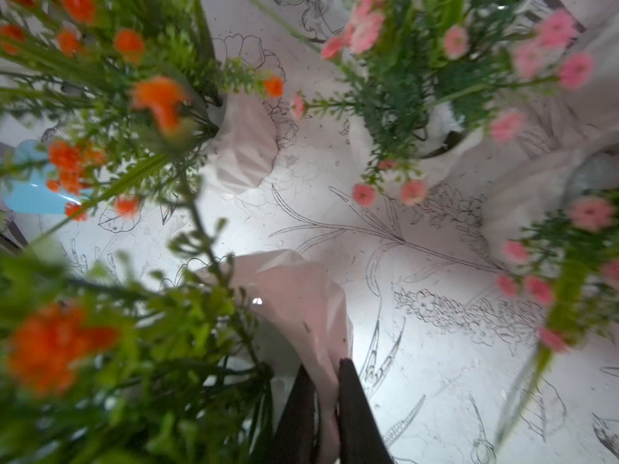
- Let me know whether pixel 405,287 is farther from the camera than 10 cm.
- yes
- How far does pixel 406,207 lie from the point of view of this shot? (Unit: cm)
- 23.1 cm
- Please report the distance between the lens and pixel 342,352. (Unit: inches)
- 3.8 in
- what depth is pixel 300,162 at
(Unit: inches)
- 10.0 in
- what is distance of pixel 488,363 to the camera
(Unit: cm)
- 21.2 cm
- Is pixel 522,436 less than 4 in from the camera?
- no
